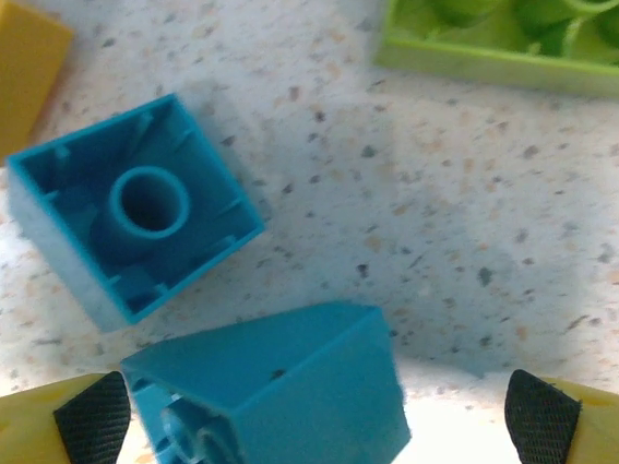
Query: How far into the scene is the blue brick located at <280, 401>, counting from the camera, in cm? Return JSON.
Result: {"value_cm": 6.8}
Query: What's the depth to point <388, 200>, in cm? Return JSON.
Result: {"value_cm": 9.4}
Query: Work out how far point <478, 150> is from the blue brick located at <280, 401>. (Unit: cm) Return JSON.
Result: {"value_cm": 6.5}
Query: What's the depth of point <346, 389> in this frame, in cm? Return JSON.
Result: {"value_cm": 7.8}
